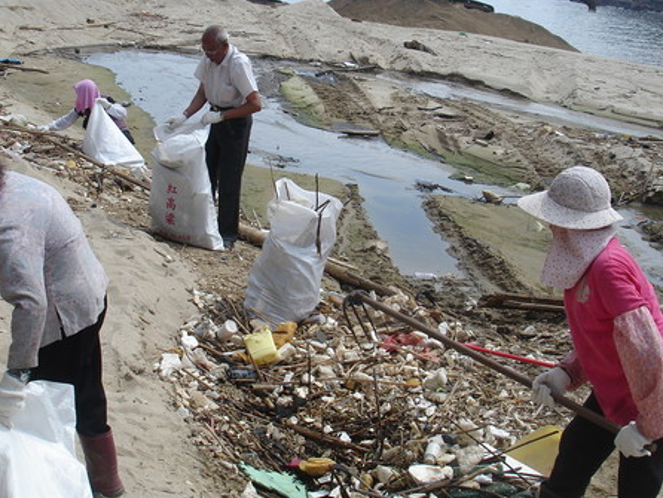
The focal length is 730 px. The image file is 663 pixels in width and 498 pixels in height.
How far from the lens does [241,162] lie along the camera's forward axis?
5668mm

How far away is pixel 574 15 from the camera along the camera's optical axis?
56.4 m

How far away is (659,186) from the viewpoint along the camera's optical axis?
9601 millimetres

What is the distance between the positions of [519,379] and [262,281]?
2175 millimetres

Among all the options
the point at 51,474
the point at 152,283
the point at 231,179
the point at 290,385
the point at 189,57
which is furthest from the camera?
the point at 189,57

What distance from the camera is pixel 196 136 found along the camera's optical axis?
536 centimetres

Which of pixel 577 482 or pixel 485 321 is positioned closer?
pixel 577 482

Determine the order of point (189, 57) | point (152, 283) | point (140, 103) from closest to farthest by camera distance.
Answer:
1. point (152, 283)
2. point (140, 103)
3. point (189, 57)

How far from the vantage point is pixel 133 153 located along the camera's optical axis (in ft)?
23.5

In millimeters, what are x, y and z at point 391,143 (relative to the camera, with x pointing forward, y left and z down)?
(11104, -910, -1603)

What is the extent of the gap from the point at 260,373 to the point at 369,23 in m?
22.1

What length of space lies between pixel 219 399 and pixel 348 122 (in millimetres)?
8766

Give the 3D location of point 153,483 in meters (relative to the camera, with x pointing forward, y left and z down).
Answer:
(3.02, 0.74, 0.97)

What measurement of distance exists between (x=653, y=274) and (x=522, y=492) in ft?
15.6

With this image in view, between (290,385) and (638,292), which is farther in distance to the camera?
(290,385)

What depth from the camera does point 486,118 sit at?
12.9 m

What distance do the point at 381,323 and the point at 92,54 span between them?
1241 cm

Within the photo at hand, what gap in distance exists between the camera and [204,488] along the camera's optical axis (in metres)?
3.14

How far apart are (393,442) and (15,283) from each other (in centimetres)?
217

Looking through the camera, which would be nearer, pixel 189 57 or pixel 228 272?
pixel 228 272

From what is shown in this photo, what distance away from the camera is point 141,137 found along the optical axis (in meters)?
9.24

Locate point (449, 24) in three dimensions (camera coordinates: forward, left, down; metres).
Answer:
(25.79, -4.16, -7.91)

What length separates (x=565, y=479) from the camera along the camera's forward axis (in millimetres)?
2788
